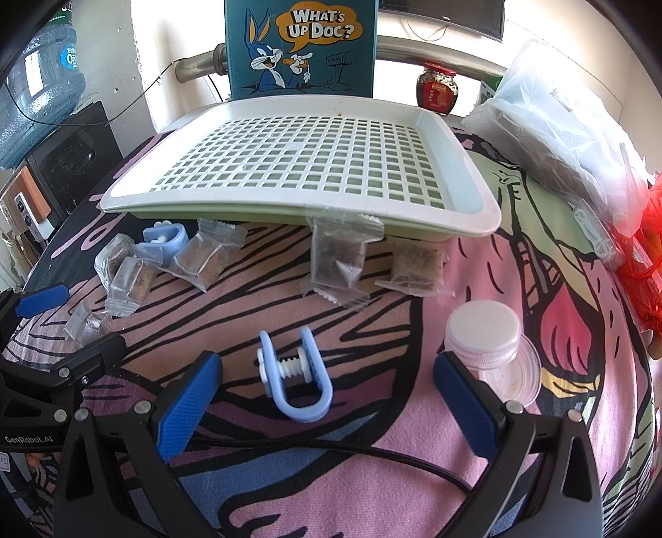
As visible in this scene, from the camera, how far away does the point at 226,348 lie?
116 mm

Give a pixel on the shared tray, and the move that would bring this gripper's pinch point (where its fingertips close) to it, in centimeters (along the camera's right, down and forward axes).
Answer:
[289, 108], offset (-5.2, -26.6, 15.2)

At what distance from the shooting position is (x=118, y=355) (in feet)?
0.345

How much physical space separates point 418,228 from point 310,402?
0.340ft

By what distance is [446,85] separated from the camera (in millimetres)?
321

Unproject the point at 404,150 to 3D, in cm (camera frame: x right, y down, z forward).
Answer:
(7.8, -13.2, 22.7)

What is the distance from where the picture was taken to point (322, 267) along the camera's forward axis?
0.413 feet

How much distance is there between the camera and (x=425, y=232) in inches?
5.33

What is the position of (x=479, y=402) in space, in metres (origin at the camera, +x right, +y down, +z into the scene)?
(0.051, 0.042, 0.067)

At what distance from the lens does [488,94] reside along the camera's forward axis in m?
0.301

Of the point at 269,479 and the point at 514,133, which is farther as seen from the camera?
the point at 514,133

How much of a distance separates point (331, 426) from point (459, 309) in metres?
0.082

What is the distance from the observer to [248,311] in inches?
5.06

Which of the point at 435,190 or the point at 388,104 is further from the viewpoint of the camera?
the point at 388,104

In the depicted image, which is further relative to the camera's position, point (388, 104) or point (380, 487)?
point (388, 104)

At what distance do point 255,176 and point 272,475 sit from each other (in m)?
0.200

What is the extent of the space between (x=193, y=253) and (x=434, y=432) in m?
0.154

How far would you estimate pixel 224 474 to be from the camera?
0.079 meters
